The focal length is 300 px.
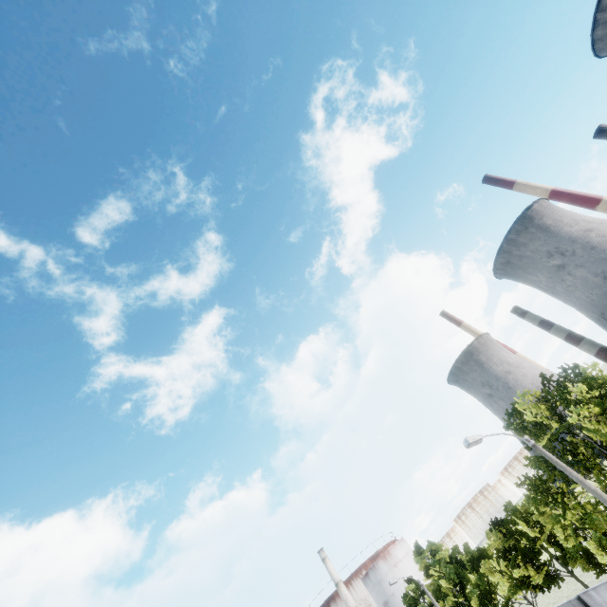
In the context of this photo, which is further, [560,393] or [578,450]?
[578,450]

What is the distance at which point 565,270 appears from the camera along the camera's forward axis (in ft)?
244

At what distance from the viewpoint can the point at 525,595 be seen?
2303 centimetres

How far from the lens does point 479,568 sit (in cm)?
2605

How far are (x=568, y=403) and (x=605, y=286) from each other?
75.5m

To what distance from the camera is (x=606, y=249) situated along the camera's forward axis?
6869cm

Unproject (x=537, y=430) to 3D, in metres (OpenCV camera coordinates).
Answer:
(12.91, 6.99, 16.77)

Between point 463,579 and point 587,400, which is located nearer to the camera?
point 587,400

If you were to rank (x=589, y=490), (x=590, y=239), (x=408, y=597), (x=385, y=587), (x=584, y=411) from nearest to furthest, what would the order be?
(x=589, y=490) → (x=584, y=411) → (x=408, y=597) → (x=385, y=587) → (x=590, y=239)

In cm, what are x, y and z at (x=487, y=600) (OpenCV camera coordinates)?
(1538, 2492, 2544)

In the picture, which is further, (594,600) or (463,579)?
(463,579)

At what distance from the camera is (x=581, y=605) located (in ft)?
49.8

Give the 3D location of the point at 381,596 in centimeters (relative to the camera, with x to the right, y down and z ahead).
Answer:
(1607, 6010, 6234)

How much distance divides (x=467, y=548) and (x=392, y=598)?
37.0m

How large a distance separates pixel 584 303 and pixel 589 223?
775 inches

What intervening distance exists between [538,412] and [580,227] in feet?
274

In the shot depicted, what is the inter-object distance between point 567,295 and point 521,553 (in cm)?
7751

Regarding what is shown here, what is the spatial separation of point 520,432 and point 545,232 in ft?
268

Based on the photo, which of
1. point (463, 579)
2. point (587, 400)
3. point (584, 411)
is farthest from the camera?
point (463, 579)

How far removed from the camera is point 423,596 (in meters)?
38.8

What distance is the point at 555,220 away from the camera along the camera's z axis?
255 ft

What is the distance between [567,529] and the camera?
64.7 feet

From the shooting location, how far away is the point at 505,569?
2436 centimetres
